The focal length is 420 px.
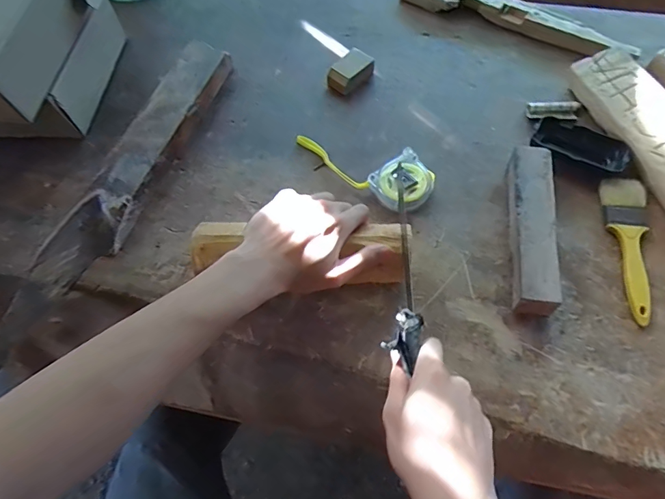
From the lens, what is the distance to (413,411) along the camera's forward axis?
315 millimetres

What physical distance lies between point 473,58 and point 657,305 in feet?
1.328

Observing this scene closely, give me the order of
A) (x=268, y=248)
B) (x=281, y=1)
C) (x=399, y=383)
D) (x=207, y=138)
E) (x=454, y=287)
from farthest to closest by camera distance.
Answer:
(x=281, y=1) → (x=207, y=138) → (x=454, y=287) → (x=268, y=248) → (x=399, y=383)

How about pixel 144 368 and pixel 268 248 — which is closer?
pixel 144 368

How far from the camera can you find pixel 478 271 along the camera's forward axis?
46.8 centimetres

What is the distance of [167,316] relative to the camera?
0.344m

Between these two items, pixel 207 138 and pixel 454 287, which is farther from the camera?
pixel 207 138

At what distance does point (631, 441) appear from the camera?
38.5 cm

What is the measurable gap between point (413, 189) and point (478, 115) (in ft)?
0.563

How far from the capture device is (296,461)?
101.5 centimetres

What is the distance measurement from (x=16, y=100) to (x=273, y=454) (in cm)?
87.5

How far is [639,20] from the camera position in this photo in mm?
618

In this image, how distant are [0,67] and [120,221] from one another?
0.192m

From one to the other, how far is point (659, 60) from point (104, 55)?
74.6cm

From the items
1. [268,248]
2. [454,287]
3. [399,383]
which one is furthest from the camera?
[454,287]

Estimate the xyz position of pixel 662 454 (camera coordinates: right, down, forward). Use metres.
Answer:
(0.306, 0.190, 0.378)

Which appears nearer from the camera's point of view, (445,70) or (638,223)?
(638,223)

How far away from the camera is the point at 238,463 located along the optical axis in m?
1.032

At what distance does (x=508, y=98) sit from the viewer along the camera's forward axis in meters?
0.574

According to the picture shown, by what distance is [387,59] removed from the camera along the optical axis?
24.30 inches

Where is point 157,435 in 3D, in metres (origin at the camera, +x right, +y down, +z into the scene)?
(-0.244, 0.260, 0.605)

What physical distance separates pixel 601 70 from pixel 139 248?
619mm

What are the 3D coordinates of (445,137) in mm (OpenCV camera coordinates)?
(149, -147, 552)
